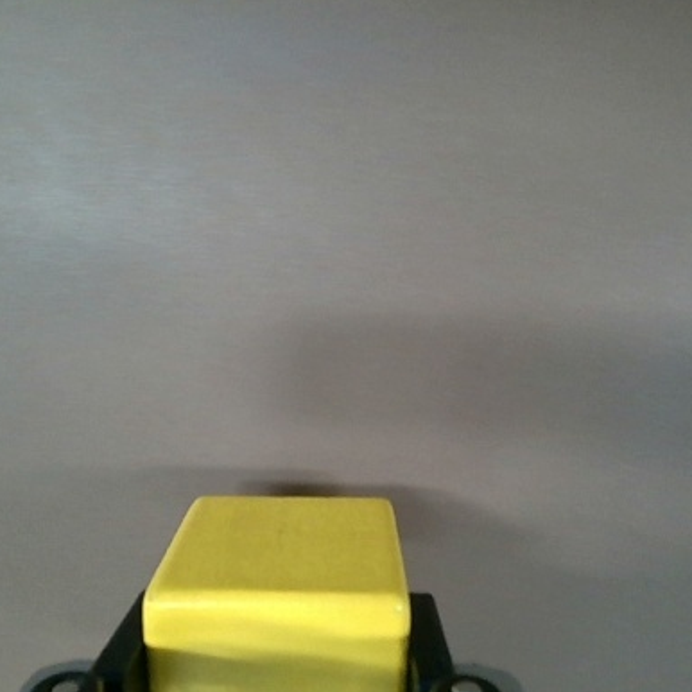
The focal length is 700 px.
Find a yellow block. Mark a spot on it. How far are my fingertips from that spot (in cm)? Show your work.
Where the fingertips would meet: pixel (290, 631), depth ≈ 16.4 cm
Yellow block: pixel (278, 617), depth ≈ 12.4 cm
Forward = object depth − fingertip depth = 12.4 − 16.4 = -4.0 cm
Right of the fingertips ≈ 0.1 cm
Down from the fingertips ≈ -1.7 cm
Straight-line distance = √(forward² + right² + down²) = √((-4.0)² + 0.1² + (-1.7)²) = 4.3 cm
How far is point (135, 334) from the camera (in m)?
0.193
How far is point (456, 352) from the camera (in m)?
0.188
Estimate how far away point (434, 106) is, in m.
0.178
